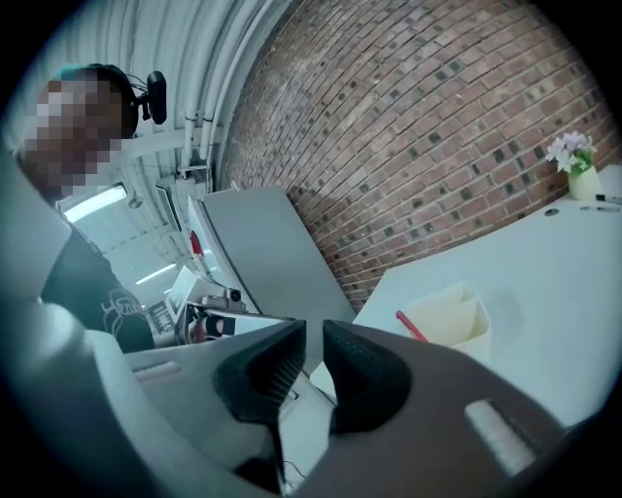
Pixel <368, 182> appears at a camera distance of 61.0 cm.
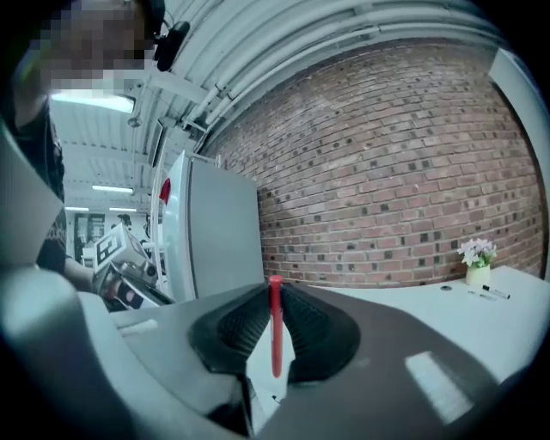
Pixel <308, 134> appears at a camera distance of 79.0 cm.
